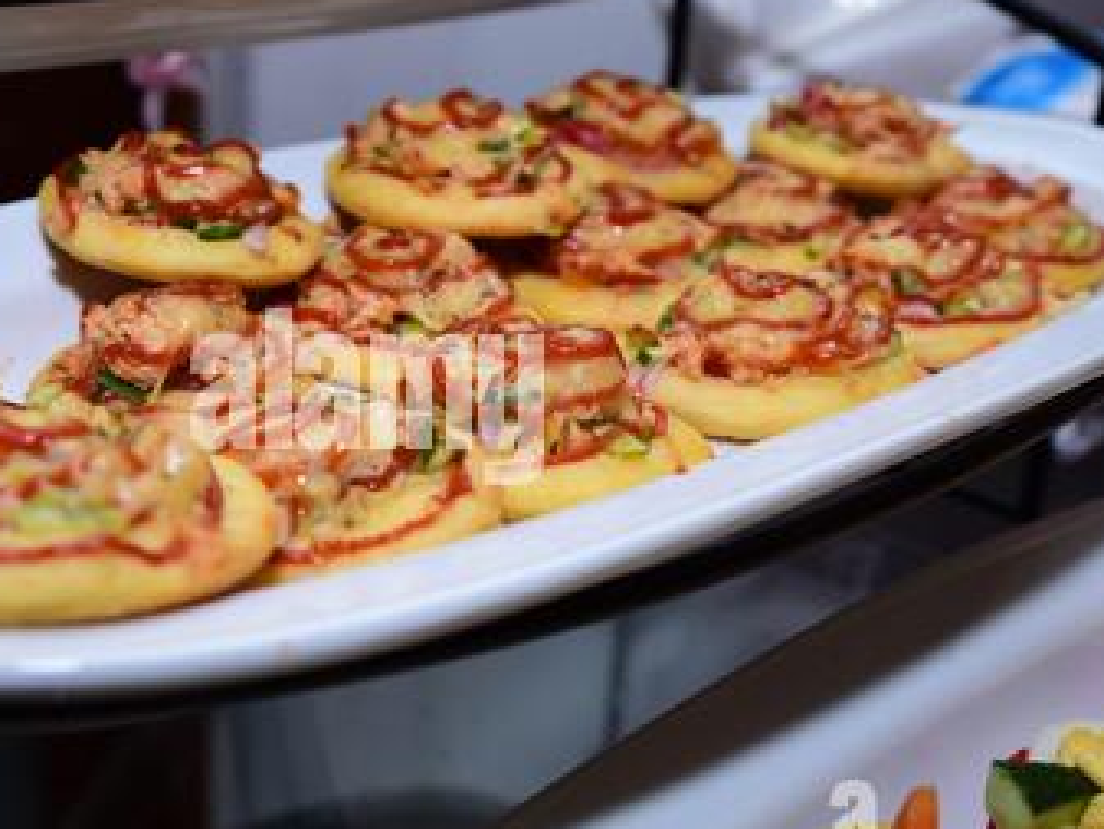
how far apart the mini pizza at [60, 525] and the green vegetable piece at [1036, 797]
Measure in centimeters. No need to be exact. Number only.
23
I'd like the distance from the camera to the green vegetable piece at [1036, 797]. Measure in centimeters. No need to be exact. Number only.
54
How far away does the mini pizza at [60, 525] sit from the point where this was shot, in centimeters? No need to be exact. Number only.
45
